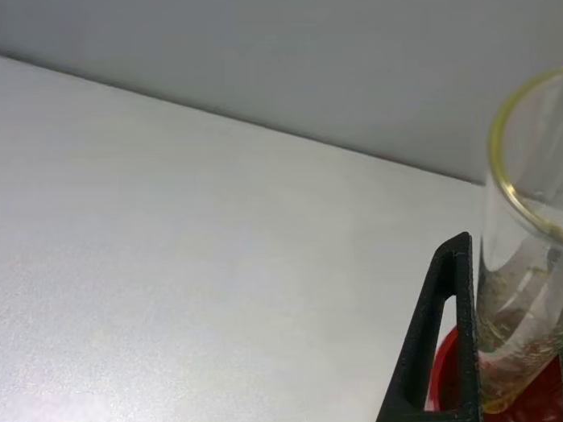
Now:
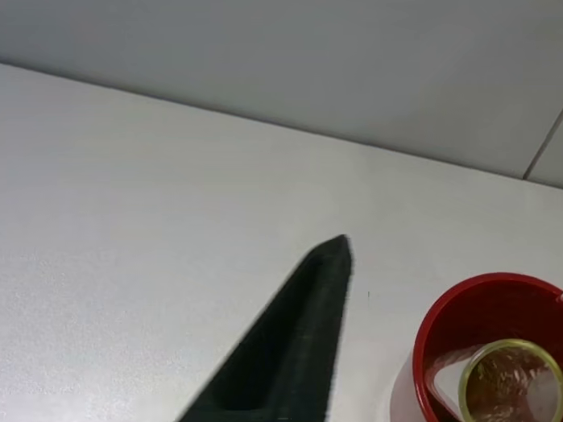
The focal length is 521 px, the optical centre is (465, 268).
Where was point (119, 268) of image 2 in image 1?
[182, 271]
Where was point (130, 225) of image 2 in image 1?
[192, 232]
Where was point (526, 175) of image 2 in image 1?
[551, 200]
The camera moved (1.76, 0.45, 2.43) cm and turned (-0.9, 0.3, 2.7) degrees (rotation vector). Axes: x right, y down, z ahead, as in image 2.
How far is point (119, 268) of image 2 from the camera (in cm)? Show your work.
In image 1: (182, 271)
Lens distortion: small
Corrected for the turn = (182, 271) rotated by (0.9, -0.3, -2.7) degrees = (179, 276)
Shift in x = 179 - 119 = 60 px
Pixels from centre = 179 - 465 = -286 px
Depth = (focal length * move right - pixels from centre * move ahead) / shift = (521 * 1.76 - (-286) * 2.43) / 60 = (916.96 - (-694.98)) / 60 = 1611.94 / 60 = 26.9 cm
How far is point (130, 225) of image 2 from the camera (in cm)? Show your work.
In image 1: (192, 232)
Lens distortion: small
Corrected for the turn = (192, 232) rotated by (0.9, -0.3, -2.7) degrees = (187, 237)
Shift in x = 187 - 130 = 57 px
Pixels from centre = 187 - 465 = -278 px
Depth = (focal length * move right - pixels from centre * move ahead) / shift = (521 * 1.76 - (-278) * 2.43) / 57 = (916.96 - (-675.54)) / 57 = 1592.5 / 57 = 27.9 cm
